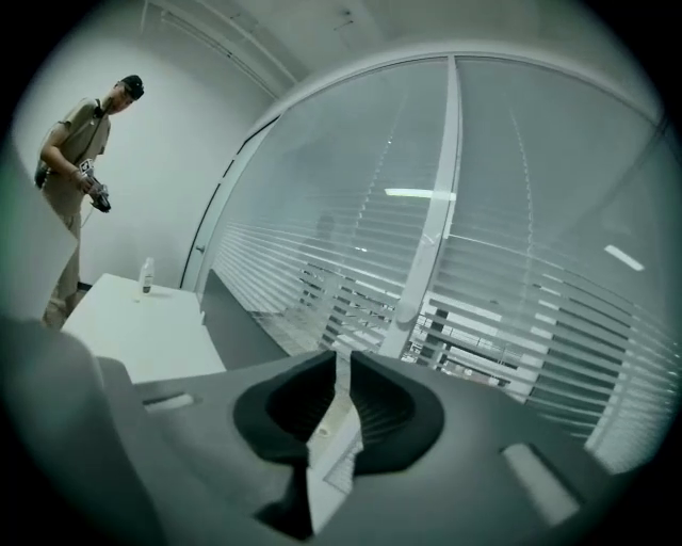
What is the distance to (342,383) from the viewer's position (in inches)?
9.35

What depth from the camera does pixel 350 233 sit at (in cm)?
34.3

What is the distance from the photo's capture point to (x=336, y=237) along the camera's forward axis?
35.9 cm

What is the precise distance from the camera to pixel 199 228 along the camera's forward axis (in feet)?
4.743

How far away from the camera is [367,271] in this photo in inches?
11.76

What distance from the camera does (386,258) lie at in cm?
28.7

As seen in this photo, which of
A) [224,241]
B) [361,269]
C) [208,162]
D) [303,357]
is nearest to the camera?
[303,357]

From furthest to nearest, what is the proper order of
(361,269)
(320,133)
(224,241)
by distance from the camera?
1. (224,241)
2. (320,133)
3. (361,269)

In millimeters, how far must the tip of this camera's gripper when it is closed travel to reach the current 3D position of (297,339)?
264

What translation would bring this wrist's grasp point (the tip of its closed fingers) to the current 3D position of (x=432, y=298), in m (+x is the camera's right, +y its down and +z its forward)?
(0.148, -0.009, 0.123)

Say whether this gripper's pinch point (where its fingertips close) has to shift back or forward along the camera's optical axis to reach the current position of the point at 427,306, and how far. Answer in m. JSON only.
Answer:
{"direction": "forward", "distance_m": 0.123}

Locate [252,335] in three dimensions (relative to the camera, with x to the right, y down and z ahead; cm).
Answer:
(-23.7, 17.3, 37.5)

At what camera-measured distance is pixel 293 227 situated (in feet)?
1.476

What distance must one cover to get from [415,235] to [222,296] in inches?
26.20

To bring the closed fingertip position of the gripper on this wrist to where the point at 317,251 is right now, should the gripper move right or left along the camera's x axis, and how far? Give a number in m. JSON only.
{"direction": "left", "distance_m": 0.052}

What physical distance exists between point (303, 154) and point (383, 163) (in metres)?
0.400

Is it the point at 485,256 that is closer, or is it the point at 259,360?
the point at 485,256

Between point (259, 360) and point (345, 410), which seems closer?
point (345, 410)

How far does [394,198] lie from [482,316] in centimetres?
26.7

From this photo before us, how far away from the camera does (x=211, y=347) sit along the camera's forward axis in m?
0.486

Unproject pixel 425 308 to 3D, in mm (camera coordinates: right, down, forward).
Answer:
(130, 60, 229)

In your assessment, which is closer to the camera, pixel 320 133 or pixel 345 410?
pixel 345 410

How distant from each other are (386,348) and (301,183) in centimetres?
54.0

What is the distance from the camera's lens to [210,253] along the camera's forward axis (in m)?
0.845

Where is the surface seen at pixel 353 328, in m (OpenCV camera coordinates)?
(0.021, 0.106, 0.279)

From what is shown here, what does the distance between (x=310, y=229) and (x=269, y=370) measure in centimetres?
37.6

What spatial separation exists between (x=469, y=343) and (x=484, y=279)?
0.321ft
